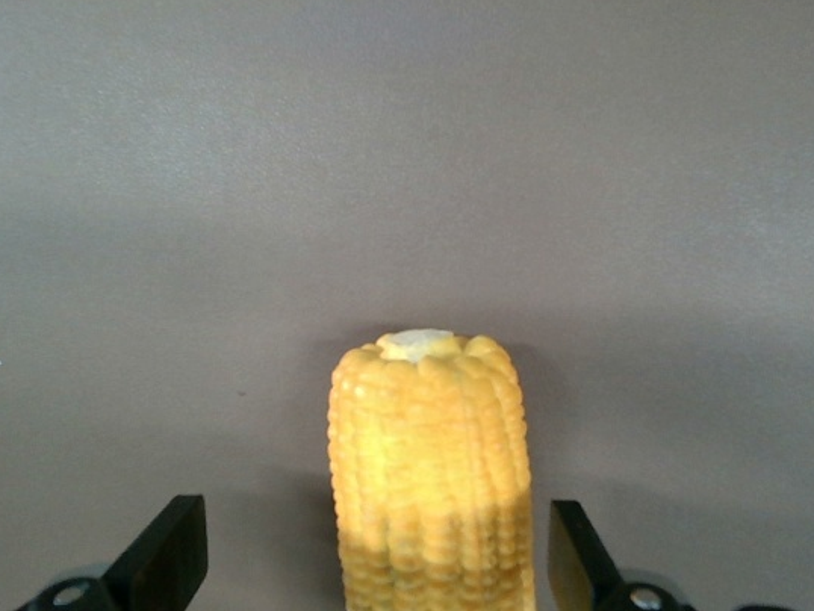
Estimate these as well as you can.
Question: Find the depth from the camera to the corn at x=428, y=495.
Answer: 0.135 meters.

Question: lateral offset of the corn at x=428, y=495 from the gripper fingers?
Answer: 0.012 meters right.

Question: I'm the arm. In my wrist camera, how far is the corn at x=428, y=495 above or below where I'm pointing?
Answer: 0.018 meters up.

